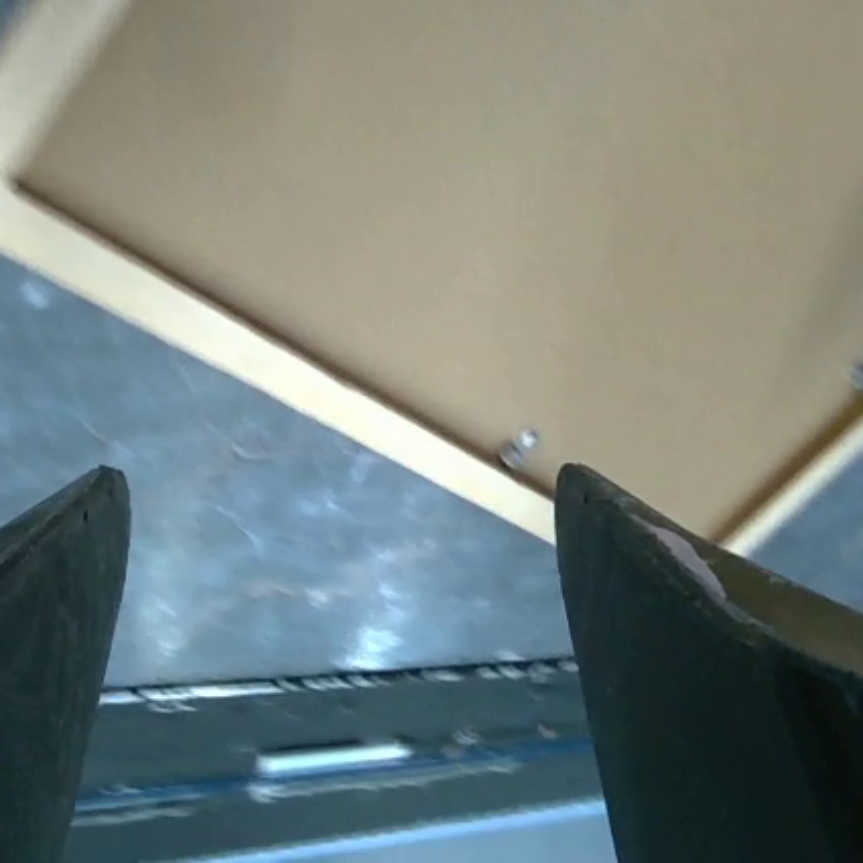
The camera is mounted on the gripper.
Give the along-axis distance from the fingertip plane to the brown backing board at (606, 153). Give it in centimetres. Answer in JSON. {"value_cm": 13.6}
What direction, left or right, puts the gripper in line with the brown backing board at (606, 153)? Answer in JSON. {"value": "right"}
